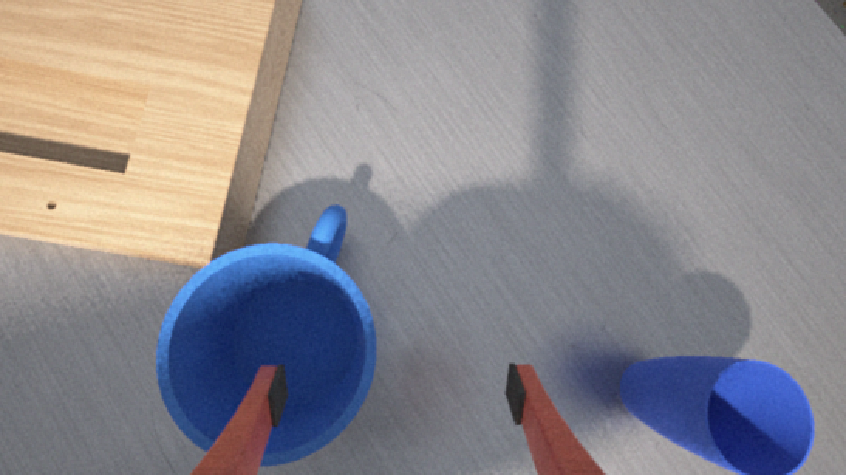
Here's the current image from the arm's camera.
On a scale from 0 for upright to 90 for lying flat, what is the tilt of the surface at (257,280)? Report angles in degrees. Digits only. 5
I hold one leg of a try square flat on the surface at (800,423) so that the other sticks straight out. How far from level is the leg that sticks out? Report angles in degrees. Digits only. 0
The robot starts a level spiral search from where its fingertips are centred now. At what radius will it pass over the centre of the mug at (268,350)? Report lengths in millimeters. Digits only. 52
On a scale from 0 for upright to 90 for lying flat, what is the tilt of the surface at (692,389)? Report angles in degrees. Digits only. 1
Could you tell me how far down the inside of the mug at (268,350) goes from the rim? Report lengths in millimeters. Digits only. 68
